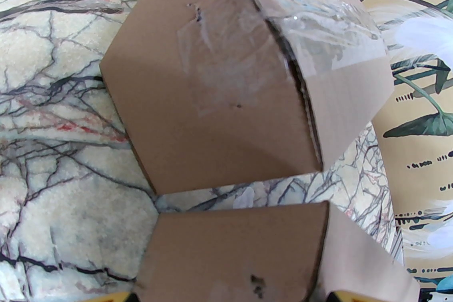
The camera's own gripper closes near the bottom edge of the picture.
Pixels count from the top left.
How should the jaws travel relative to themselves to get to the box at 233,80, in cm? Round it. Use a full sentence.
I can touch the box at 233,80 with my fingertips by moving 1 cm to the right, 7 cm up and 6 cm forward.

